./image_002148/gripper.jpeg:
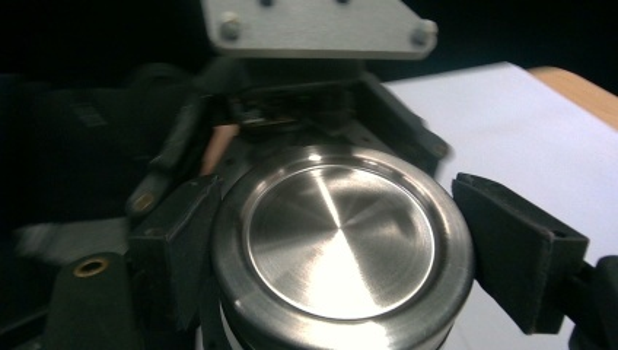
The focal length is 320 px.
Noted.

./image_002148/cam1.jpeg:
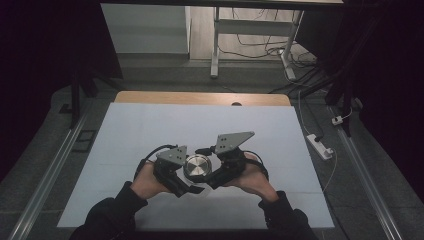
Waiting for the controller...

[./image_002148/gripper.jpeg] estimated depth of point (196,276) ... 7.4 cm
